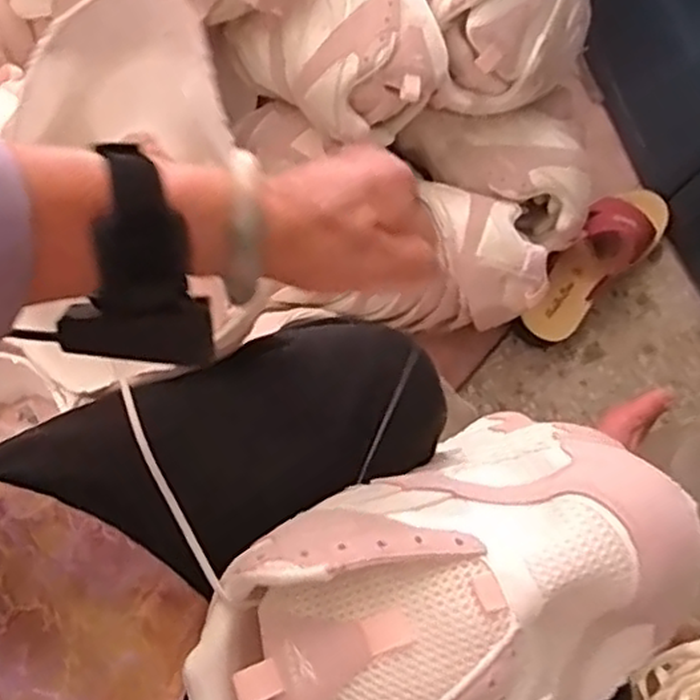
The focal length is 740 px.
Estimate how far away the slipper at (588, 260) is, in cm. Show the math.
Opposite edges: (656, 193), (527, 336)
Physical span parallel to the image plane ≈ 21.7 cm
Span in the image = √((656 − 527)² + (336 − 193)²) = 193 px
Distance = focal length × physical span / span in the image = 740 × 21.7 / 193 = 83.2 cm
